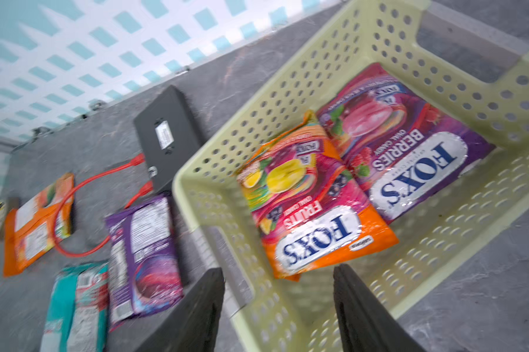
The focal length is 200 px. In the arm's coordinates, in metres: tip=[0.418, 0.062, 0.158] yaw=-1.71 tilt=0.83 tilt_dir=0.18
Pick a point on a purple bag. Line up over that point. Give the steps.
Purple bag: pixel (145, 286)
Where the gripper would land: (316, 260)
Gap right in the image ≈ -0.230 m
Gap up in the image ≈ -0.039 m
Image right, in the arm's axes = (cos(yaw), sin(yaw)) = (cos(-1.71), sin(-1.71)) = (-0.139, -0.990)
Image up, in the arm's axes = (-sin(yaw), cos(yaw)) = (0.990, -0.139)
Move = gap right · image right + gap up · image up = -0.230 · (-0.139, -0.990) + (-0.039) · (0.990, -0.139) = (-0.007, 0.233) m
Target = tip + move = (0.418, 0.062) + (-0.007, 0.233) = (0.411, 0.295) m
Distance to move = √((-0.007)² + 0.233²) = 0.233 m
Lined up before moving (within 0.02 m)? 0.233 ≥ 0.02, so no
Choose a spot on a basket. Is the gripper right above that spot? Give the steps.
Basket: pixel (424, 257)
Where the gripper would land: (316, 260)
Gap right in the image ≈ 0.090 m
Gap up in the image ≈ 0.008 m
Image right, in the arm's axes = (cos(yaw), sin(yaw)) = (cos(-1.71), sin(-1.71)) = (-0.139, -0.990)
Image up, in the arm's axes = (-sin(yaw), cos(yaw)) = (0.990, -0.139)
Move = gap right · image right + gap up · image up = 0.090 · (-0.139, -0.990) + 0.008 · (0.990, -0.139) = (-0.005, -0.090) m
Target = tip + move = (0.418, 0.062) + (-0.005, -0.090) = (0.413, -0.028) m
Distance to move = √((-0.005)² + (-0.090)²) = 0.090 m
Lined up (within 0.02 m)? 0.090 ≥ 0.02, so no
